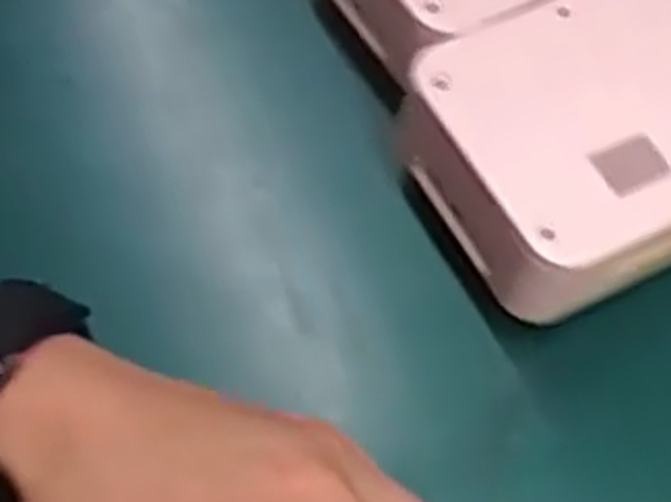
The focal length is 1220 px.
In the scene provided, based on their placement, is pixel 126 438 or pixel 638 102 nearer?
pixel 126 438

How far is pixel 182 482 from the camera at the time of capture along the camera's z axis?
0.328 meters

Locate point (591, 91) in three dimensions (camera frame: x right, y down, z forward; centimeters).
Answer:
(9.1, -5.7, 43.5)

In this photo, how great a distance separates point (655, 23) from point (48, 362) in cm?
25.5

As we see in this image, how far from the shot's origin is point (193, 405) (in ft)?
1.145

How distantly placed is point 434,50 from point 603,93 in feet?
0.204

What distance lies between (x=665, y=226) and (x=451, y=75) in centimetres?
9.0

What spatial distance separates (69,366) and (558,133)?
0.185 m

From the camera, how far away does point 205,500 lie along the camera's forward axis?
325 millimetres

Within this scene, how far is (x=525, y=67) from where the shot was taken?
0.437 m

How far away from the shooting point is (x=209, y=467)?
1.087 feet

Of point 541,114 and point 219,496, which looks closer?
point 219,496

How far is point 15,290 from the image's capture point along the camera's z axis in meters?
0.365

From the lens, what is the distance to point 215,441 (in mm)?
338

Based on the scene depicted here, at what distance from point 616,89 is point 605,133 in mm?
20

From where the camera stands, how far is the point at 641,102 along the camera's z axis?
0.438 metres

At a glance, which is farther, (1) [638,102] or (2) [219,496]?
(1) [638,102]

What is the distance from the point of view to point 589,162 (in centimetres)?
42.1

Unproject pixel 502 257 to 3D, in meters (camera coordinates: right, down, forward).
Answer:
(0.057, 0.002, 0.421)

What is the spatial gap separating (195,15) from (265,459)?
11.73 inches

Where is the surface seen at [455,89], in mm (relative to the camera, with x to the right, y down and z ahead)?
(42, -57, 430)
